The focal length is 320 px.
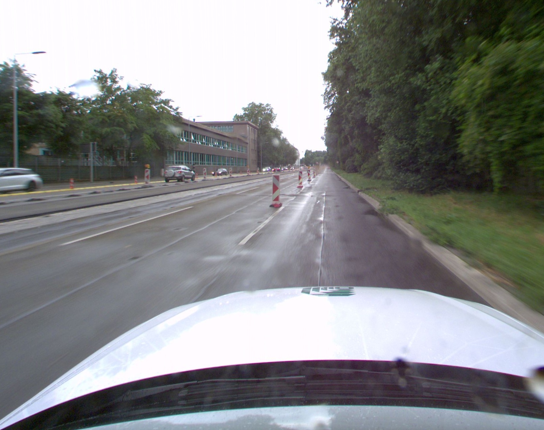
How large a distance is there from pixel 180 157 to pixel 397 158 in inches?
2043

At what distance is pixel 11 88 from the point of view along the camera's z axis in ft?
96.0

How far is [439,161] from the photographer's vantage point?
1230cm

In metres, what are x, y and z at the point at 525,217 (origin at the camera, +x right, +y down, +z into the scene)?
(6.24, 0.11, 7.12)

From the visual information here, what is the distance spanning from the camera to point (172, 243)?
7.22 m

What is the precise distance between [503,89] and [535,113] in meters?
0.86

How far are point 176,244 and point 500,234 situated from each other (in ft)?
21.2

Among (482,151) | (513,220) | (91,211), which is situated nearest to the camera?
(513,220)

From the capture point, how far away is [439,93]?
41.1 ft

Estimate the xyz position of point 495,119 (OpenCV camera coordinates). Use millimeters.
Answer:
(5179, -2122, 6502)

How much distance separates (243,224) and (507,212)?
7.26m

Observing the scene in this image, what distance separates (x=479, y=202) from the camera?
32.6 feet

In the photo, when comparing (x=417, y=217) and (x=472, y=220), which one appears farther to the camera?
(x=417, y=217)

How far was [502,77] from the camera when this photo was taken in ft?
20.8

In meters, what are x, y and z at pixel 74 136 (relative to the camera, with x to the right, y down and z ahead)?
(-20.61, -8.48, 37.14)

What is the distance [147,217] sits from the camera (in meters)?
10.8

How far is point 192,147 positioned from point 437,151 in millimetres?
58055

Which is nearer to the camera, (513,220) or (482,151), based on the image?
(513,220)

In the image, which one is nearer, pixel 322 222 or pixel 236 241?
pixel 236 241

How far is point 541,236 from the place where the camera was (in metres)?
5.29

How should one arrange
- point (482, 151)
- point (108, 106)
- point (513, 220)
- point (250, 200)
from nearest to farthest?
point (513, 220), point (482, 151), point (250, 200), point (108, 106)

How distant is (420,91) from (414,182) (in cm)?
416

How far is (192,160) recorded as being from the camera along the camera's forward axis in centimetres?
6556
